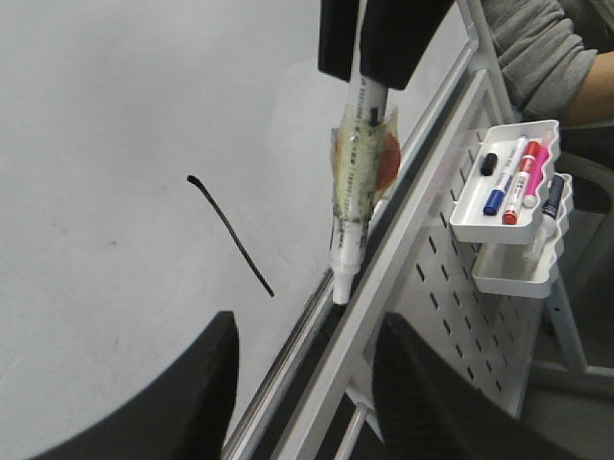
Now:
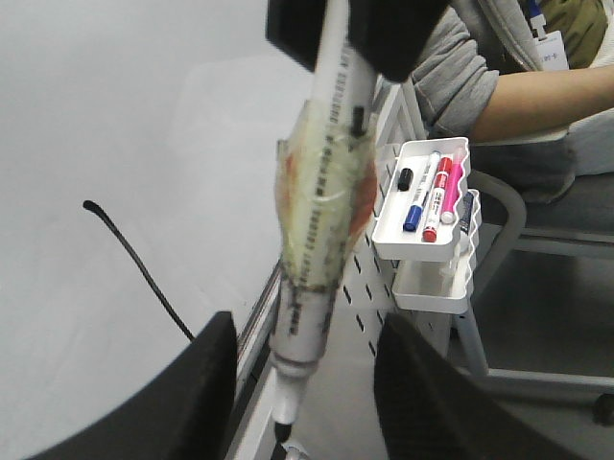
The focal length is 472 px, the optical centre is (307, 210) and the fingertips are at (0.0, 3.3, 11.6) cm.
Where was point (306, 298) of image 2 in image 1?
[348, 226]
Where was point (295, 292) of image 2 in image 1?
[341, 223]
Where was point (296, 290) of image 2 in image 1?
[342, 222]
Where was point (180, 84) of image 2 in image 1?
[271, 82]
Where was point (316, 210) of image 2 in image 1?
[351, 172]
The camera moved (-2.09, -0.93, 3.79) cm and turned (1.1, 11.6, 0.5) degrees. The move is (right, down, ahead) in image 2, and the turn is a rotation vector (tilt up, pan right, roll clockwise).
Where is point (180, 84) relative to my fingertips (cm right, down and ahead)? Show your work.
Same point in image 1: (271, 82)
Lens distortion: small
With the camera's turn undone = (271, 82) rotated by (-1.1, -11.6, -0.5) degrees = (171, 88)
Disparity in x = 171 - 180 = -9 px, too small to triangulate
Estimated depth ≈ 26.2 cm
Right of the camera = (x - centre x) · depth / focal length = (180 - 307) · 26.2 / 472 = -7.0 cm
Down from the camera = (y - centre y) · depth / focal length = (84 - 210) · 26.2 / 472 = -7.0 cm
From the fingertips = (right, down, depth) - fingertips = (-7.0, -7.0, 26.2) - (0.0, 3.3, 11.6) = (-7.0, -10.3, 14.6) cm
Is that point where the fingertips would close? no
